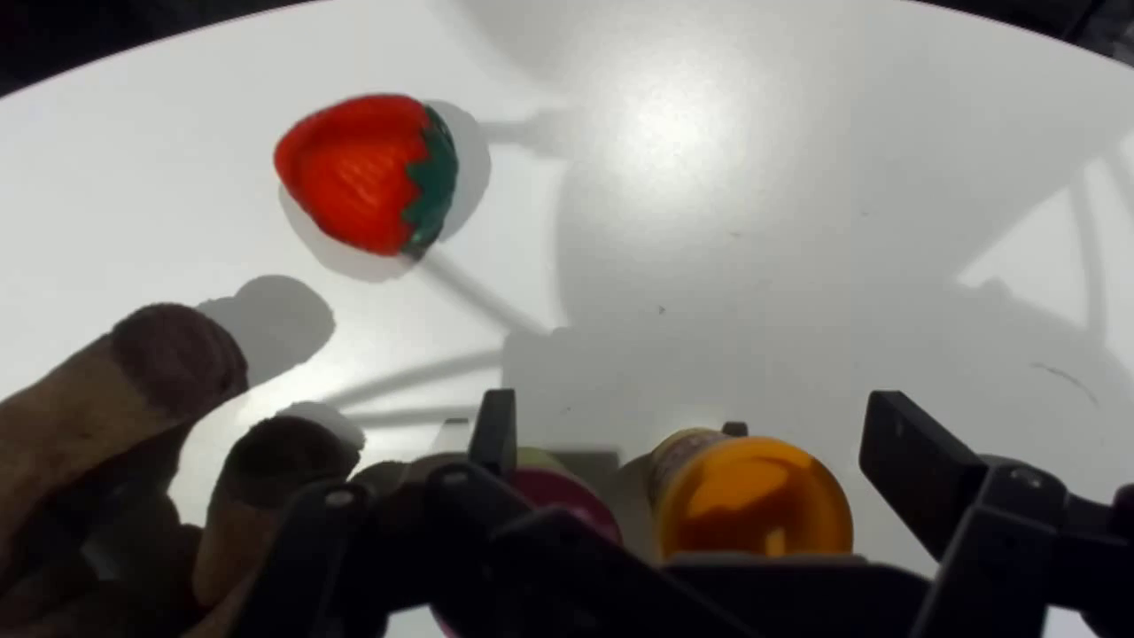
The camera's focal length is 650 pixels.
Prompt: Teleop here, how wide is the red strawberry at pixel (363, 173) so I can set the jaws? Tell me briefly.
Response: Looks like 0.048 m.

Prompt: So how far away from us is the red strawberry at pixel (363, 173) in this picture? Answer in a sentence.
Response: Its depth is about 0.174 m.

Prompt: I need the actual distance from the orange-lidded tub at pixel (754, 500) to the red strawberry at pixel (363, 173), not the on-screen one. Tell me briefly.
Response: Estimated: 0.133 m.

